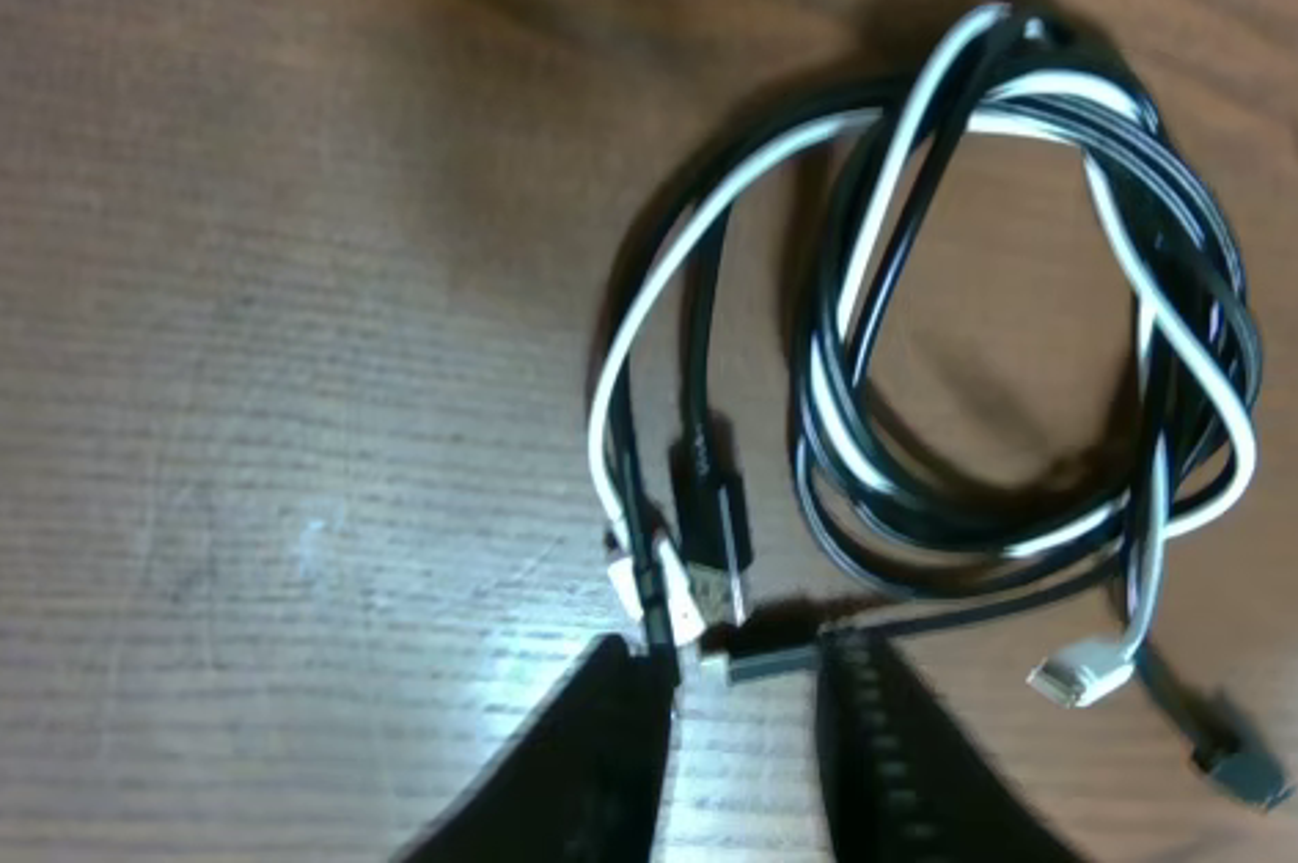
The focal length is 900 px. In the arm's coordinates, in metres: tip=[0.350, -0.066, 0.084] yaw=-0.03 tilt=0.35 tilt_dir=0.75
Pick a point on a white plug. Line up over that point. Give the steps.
White plug: at (1079, 680)
Spot straight below the gripper: (628, 447)
Offset right in the picture ≈ 0.111 m
Offset up in the picture ≈ -0.069 m
Picture right, in the arm's axes = (cos(yaw), sin(yaw)) = (cos(-0.03), sin(-0.03)) = (1.000, -0.030)
Picture up, in the arm's axes = (-sin(yaw), cos(yaw)) = (0.030, 1.000)
Move = offset right × picture right + offset up × picture up = 0.111 × (1.000, -0.030) + (-0.069) × (0.030, 1.000) = (0.109, -0.072) m
New position = tip + move = (0.350, -0.066) + (0.109, -0.072) = (0.459, -0.138) m
Distance to move = √(0.109² + (-0.072)²) = 0.131 m
Lined up to begin with (within 0.02 m)? 0.131 ≥ 0.02, so no
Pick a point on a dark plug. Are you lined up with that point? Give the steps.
Dark plug: at (1247, 773)
Spot straight below the gripper: (628, 447)
Offset right in the picture ≈ 0.161 m
Offset up in the picture ≈ -0.099 m
Picture right, in the arm's axes = (cos(yaw), sin(yaw)) = (cos(-0.03), sin(-0.03)) = (1.000, -0.030)
Picture up, in the arm's axes = (-sin(yaw), cos(yaw)) = (0.030, 1.000)
Move = offset right × picture right + offset up × picture up = 0.161 × (1.000, -0.030) + (-0.099) × (0.030, 1.000) = (0.158, -0.104) m
New position = tip + move = (0.350, -0.066) + (0.158, -0.104) = (0.508, -0.170) m
Distance to move = √(0.158² + (-0.104)²) = 0.189 m
Lined up (within 0.02 m)? 0.189 ≥ 0.02, so no
